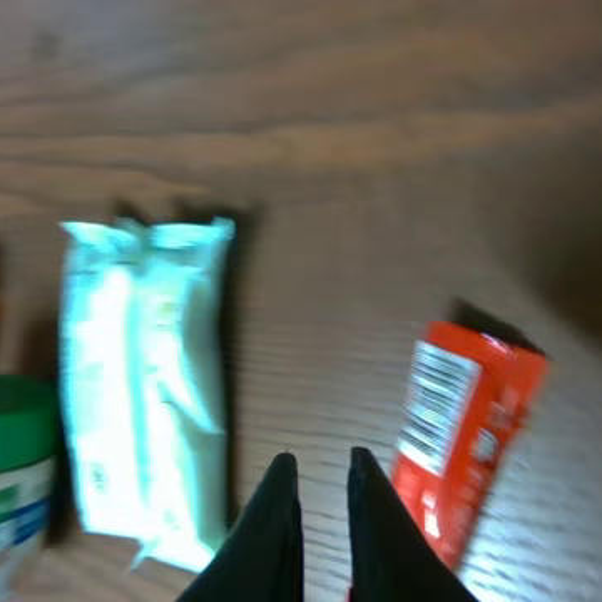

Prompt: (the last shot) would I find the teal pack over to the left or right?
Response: left

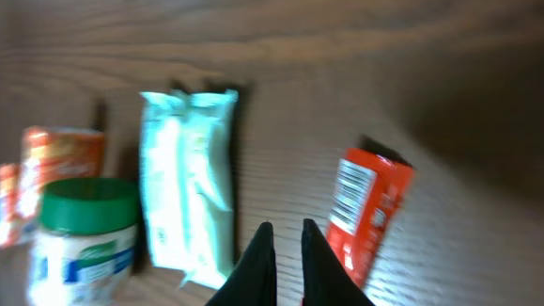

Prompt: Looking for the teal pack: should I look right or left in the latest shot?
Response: left

